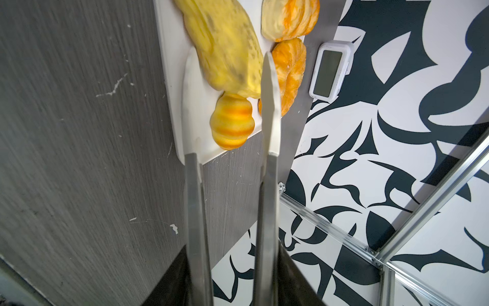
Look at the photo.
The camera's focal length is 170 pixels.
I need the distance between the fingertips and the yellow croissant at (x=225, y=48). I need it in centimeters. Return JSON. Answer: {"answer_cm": 16.9}
